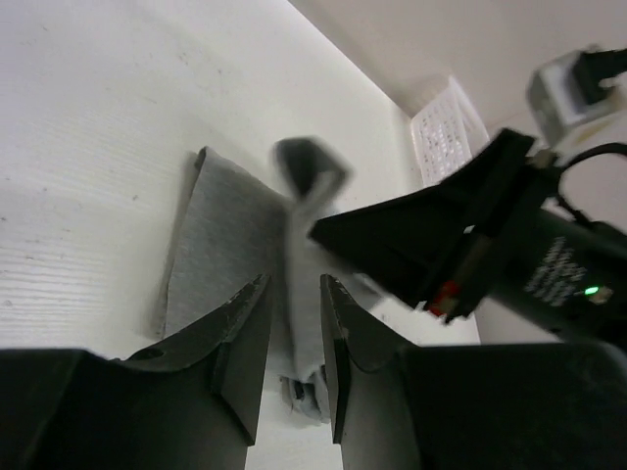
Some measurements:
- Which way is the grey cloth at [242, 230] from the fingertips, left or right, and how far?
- 5cm to the left.
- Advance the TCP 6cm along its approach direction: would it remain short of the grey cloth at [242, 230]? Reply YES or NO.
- YES.
